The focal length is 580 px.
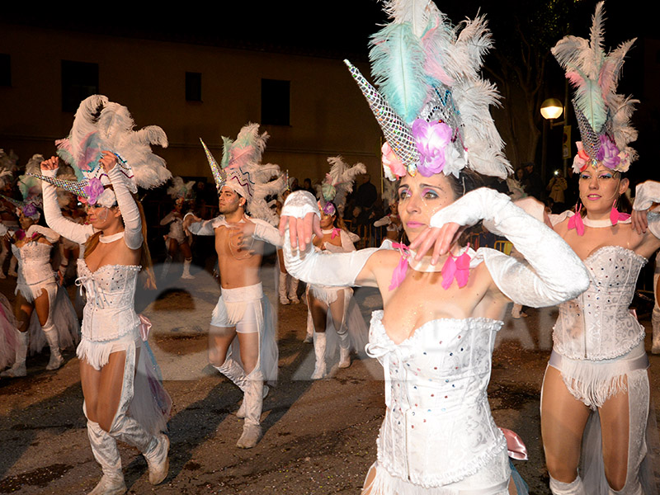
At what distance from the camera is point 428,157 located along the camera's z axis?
87.3 inches

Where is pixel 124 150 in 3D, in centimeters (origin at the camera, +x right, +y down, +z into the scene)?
(-158, -74, 450)

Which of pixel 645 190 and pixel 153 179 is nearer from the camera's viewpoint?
pixel 645 190

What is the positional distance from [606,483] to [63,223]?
4459 mm

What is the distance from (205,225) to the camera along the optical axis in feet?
20.3

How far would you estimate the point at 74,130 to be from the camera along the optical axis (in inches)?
172

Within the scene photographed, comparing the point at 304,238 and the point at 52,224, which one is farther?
the point at 52,224

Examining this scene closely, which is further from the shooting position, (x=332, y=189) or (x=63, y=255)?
(x=63, y=255)

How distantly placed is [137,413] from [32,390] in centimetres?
290

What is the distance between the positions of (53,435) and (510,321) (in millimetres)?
6852

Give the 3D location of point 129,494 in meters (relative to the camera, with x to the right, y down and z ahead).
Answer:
(-1.40, 1.73, 4.12)

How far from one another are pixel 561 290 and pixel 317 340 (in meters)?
5.33

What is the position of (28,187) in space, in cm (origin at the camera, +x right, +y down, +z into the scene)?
(-399, -79, 781)

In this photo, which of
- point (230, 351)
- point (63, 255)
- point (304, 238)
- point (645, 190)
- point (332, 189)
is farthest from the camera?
point (63, 255)

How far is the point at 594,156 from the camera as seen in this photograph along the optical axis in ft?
12.0

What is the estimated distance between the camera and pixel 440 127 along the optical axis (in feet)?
7.29

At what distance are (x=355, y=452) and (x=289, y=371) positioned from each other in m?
2.45

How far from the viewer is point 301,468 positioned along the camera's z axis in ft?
14.8

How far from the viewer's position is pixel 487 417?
226cm

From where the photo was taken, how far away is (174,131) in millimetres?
22542

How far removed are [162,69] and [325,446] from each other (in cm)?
2032

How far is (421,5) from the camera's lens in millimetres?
2256

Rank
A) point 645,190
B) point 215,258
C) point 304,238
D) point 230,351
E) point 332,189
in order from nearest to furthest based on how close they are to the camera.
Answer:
point 304,238
point 645,190
point 230,351
point 332,189
point 215,258
